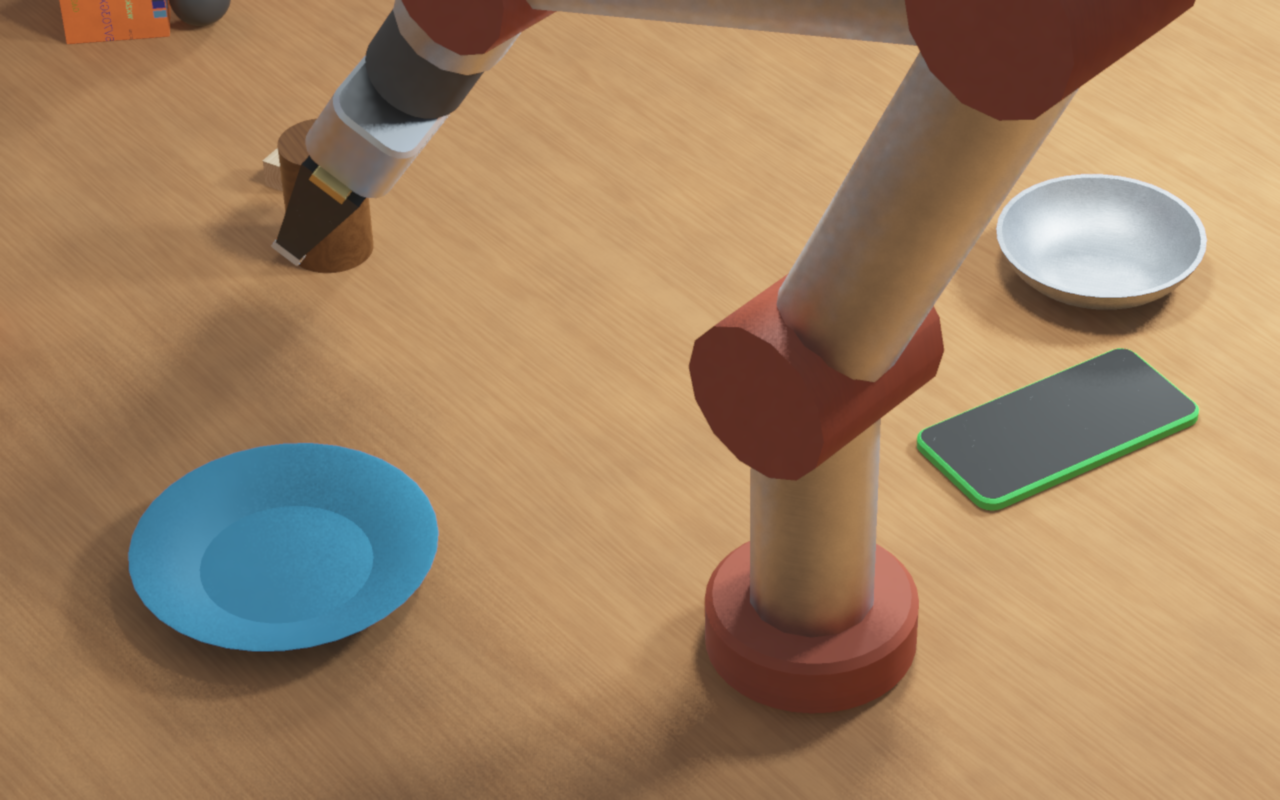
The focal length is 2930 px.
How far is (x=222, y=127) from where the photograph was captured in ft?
6.228

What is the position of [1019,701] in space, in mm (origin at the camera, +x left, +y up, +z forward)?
(-192, -153, 1481)

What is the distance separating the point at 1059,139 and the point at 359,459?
0.533 meters

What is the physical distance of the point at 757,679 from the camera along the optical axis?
1469 mm

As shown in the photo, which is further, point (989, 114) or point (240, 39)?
point (240, 39)

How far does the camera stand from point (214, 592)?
155.1 centimetres

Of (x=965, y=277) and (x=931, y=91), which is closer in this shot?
(x=931, y=91)

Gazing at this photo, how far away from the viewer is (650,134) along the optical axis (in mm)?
1881

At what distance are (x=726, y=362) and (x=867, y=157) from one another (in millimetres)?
148

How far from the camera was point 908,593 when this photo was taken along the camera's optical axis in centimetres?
149.3

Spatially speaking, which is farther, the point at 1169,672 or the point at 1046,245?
the point at 1046,245

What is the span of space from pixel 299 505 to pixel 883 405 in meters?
0.378

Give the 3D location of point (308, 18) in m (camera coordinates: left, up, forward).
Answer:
(0.227, 0.261, 1.999)

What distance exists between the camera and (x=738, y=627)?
4.845 feet

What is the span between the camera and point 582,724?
1.475 metres

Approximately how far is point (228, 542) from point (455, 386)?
178 mm

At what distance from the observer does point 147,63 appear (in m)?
1.960
